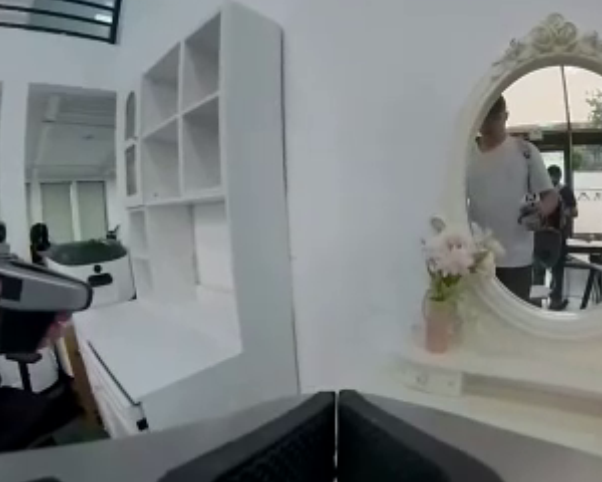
- Determine whether the point at 552,412 is positioned at a distance of less than 30cm from the camera.
= no
- Would you say the point at 442,316 sits under 30cm away from the camera?
= no
- Quick check: how far is the point at 394,105 from the point at 480,87? Answer in cm. Just the number.
= 23.8
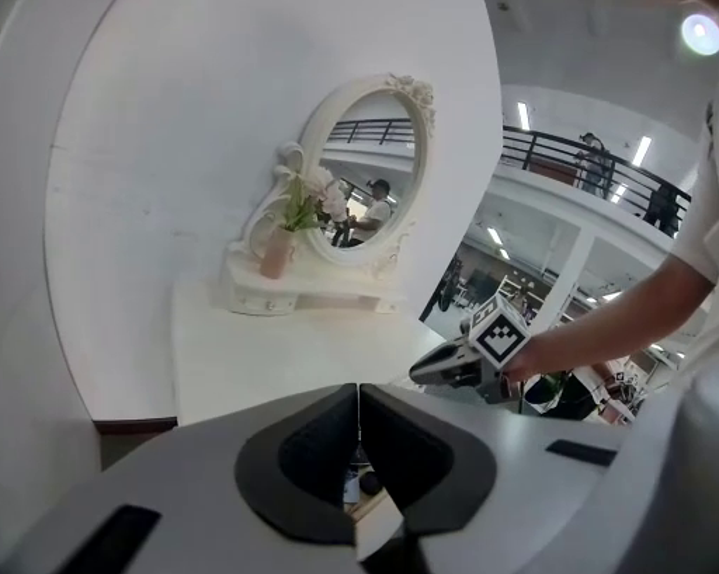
- Determine whether the point at 478,230 is positioned at a distance of less than 200cm from the camera.
= no
- Would you say the point at 423,298 sits under 350cm away from the camera?
= yes
- Quick check: how far is the point at 423,298 from the point at 478,230? Answer in cm. Just the number.
= 466.2
